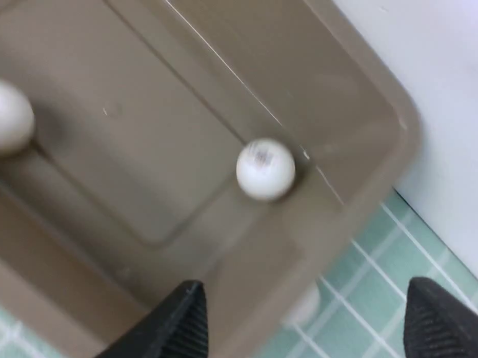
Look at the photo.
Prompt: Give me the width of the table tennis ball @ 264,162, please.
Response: About 1.6 inches

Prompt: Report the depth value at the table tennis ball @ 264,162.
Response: About 12.5 inches

